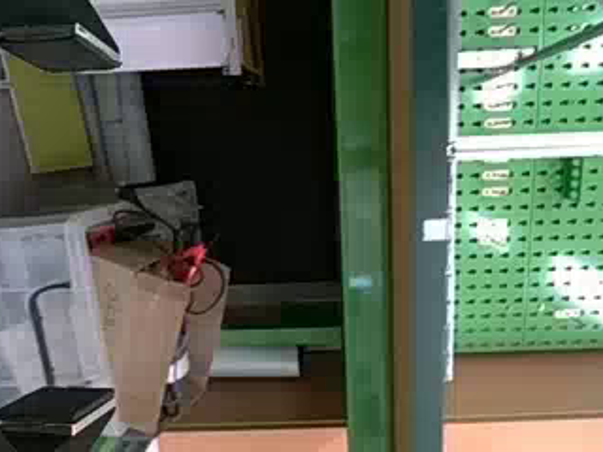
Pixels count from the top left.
Operator: Camera-wise, the spot at pixel 343,405 or the spot at pixel 157,208, which is closer?
Robot: the spot at pixel 157,208
Operator: Give me the depth of the spot at pixel 200,355. Roughly is fine. Write numbers in words.
Robot: ninety-two centimetres
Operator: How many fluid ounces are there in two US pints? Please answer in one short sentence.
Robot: There are 32 US fluid ounces in two US pints.
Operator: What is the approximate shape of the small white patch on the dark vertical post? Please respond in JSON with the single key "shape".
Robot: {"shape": "rectangular"}
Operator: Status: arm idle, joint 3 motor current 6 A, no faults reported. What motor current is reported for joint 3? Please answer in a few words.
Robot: 6 A.
Operator: For this image, determine the depth of the spot at pixel 36,87. Roughly is fine. Write numbers in words.
Robot: ninety-eight centimetres
Operator: Which of the spot at pixel 232,270 and the brown paper bag at 140,326 is at the greater distance from the camera?
Robot: the spot at pixel 232,270
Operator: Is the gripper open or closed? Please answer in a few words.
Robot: The gripper is open.
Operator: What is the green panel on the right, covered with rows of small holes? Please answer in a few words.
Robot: A pegboard.
